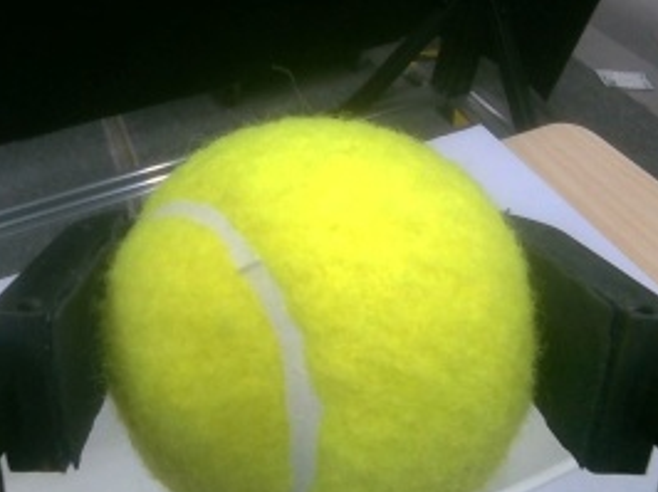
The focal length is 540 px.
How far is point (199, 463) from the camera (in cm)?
6.8
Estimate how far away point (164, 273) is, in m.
0.07
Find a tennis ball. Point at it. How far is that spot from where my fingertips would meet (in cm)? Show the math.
Where the fingertips would meet: at (301, 238), depth ≈ 11.2 cm
Tennis ball: at (320, 339), depth ≈ 6.3 cm
Ahead = object depth - fingertip depth = 6.3 - 11.2 = -4.9 cm
Right of the fingertips ≈ -0.2 cm
Down from the fingertips ≈ 0.9 cm
Distance = sqrt(ahead^2 + right^2 + down^2) = sqrt((-4.9)^2 + (-0.2)^2 + 0.9^2) = 5.0 cm
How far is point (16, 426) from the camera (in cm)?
6.8
